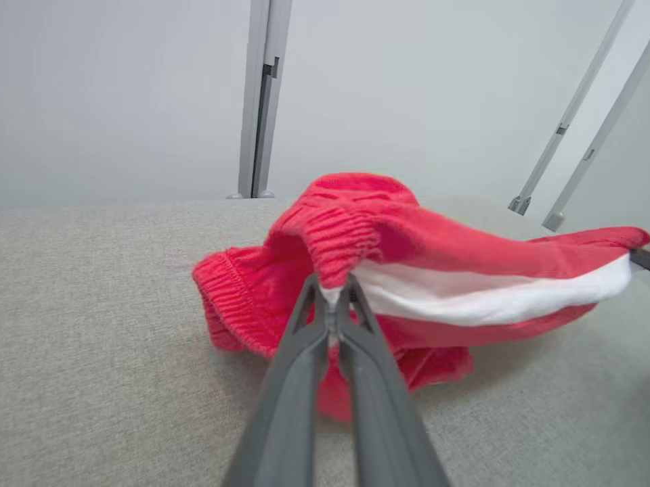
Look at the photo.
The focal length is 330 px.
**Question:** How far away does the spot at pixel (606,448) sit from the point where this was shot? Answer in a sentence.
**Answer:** From the viewpoint of this photo, the spot at pixel (606,448) is 8.2 in away.

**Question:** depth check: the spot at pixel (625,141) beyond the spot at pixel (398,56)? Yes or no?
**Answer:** yes

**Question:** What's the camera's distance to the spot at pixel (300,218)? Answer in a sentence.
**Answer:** As far as I can tell, the spot at pixel (300,218) is 4.3 in from the camera.

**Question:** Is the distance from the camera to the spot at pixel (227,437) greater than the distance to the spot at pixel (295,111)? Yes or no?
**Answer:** no

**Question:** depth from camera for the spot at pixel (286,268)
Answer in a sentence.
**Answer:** The depth of the spot at pixel (286,268) is 5.7 in.

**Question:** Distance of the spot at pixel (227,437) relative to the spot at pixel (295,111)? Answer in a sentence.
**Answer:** The Euclidean distance from the spot at pixel (295,111) to the spot at pixel (227,437) measures 24.1 in.

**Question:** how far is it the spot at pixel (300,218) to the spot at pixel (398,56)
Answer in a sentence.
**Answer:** Measured in 3D, the distance from the spot at pixel (300,218) to the spot at pixel (398,56) is 27.9 in.

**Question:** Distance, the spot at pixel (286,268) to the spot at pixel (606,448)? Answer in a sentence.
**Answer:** Taking depth into account, the spot at pixel (286,268) and the spot at pixel (606,448) are 9.7 in apart.

